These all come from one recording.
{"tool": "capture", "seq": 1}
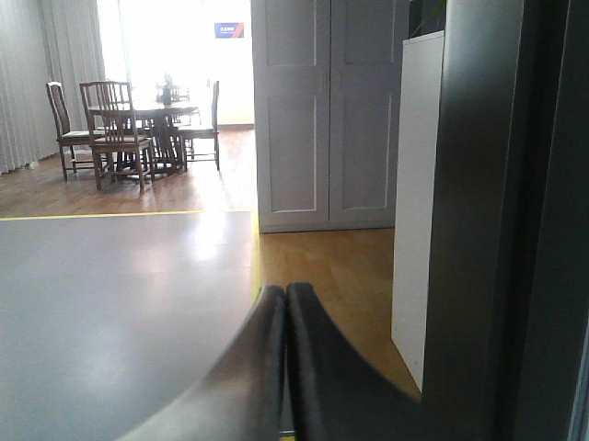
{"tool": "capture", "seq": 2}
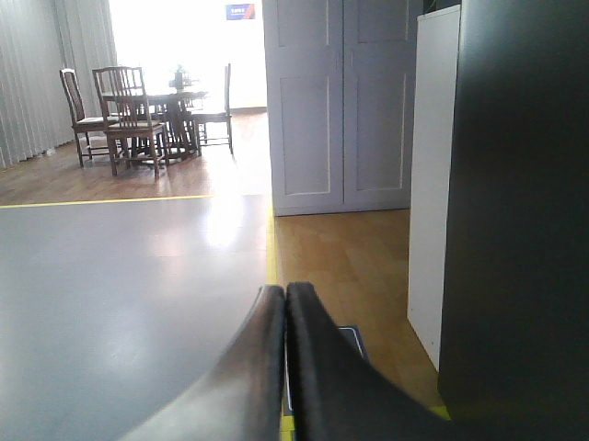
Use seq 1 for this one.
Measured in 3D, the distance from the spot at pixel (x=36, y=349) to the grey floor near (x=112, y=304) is 0.38 metres.
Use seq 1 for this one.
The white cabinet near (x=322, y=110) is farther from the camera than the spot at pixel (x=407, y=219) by 1.23 metres.
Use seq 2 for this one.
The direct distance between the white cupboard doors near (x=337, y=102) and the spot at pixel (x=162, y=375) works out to 1.83 metres.
